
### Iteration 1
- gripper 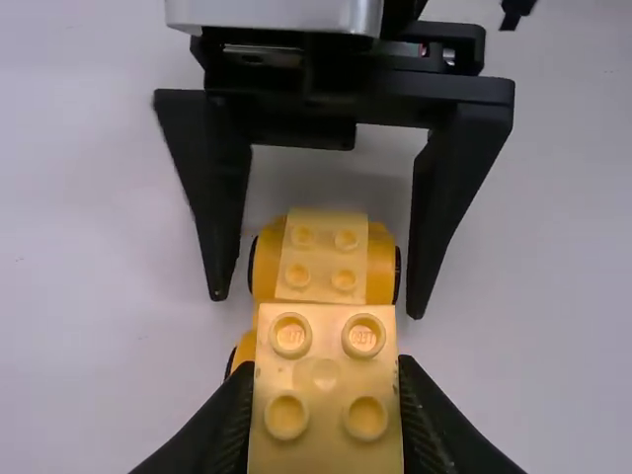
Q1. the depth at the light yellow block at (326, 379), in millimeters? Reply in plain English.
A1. It's roughly 83 mm from the lens.

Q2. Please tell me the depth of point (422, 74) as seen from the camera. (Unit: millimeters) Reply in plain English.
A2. Point (422, 74) sits about 121 mm away.

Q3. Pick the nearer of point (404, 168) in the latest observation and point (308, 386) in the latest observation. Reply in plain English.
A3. Should be point (308, 386) in the latest observation.

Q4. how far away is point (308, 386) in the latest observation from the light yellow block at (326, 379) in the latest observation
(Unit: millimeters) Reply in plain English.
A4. Around 4 mm, point to point.


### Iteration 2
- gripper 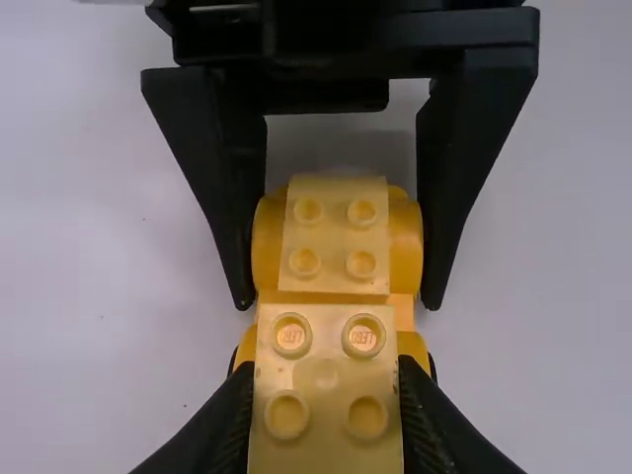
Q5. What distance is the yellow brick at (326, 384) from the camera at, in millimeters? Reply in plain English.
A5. About 83 mm from the camera.

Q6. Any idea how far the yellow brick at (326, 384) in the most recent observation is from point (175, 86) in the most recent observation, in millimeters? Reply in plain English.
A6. Approximately 84 mm.

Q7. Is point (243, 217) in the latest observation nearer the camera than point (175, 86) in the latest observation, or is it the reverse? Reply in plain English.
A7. I'd say point (175, 86) in the latest observation.

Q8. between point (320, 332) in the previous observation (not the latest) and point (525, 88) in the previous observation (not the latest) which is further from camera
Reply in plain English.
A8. It's point (525, 88) in the previous observation (not the latest).

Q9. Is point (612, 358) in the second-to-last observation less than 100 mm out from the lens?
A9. nope

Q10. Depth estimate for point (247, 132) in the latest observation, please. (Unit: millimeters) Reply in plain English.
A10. The camera is 129 mm from point (247, 132) in the latest observation.

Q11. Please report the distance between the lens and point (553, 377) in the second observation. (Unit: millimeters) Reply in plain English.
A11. I'd say 135 mm.

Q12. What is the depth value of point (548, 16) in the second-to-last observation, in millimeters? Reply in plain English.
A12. Point (548, 16) in the second-to-last observation sits about 292 mm away.

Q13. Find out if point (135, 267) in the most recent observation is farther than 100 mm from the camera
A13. yep

